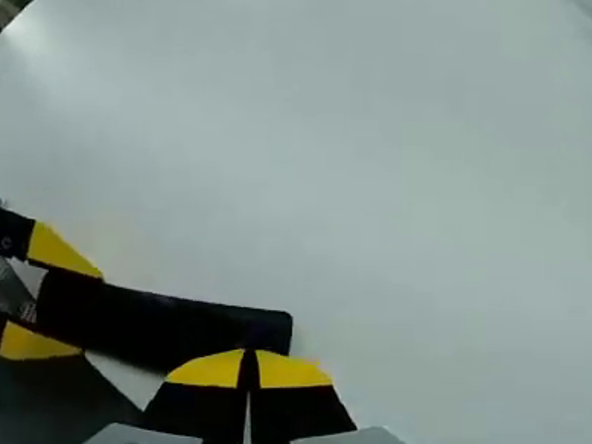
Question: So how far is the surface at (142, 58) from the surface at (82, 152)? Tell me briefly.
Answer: 10.2 cm

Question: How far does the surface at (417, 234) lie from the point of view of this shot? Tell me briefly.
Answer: I'd estimate 15.3 cm.

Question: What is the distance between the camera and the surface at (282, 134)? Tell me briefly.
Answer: Maybe 18.2 cm.

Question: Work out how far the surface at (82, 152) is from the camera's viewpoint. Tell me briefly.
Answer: Depth: 19.7 cm.

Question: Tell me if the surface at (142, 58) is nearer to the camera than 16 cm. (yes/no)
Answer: no

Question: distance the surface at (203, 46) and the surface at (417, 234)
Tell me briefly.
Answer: approx 21.2 cm

